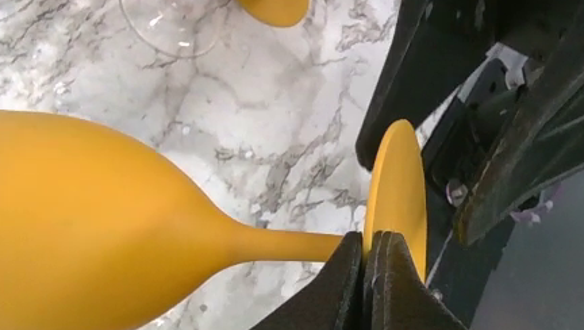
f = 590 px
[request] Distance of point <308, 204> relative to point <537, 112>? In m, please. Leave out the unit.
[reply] 0.286
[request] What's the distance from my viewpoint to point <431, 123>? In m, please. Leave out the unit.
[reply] 0.531
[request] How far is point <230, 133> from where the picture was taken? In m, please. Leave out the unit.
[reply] 0.410
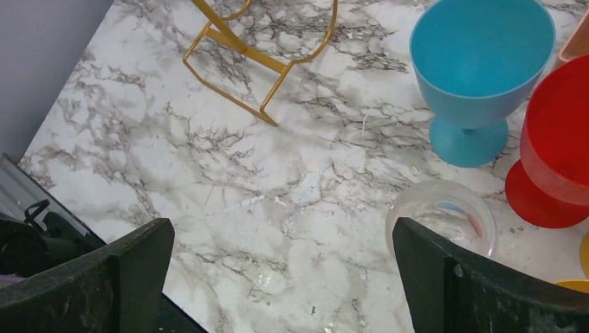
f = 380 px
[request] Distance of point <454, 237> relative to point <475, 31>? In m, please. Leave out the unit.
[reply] 0.192
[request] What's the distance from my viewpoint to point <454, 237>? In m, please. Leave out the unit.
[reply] 0.364
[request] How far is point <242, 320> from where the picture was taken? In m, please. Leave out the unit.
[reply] 0.423
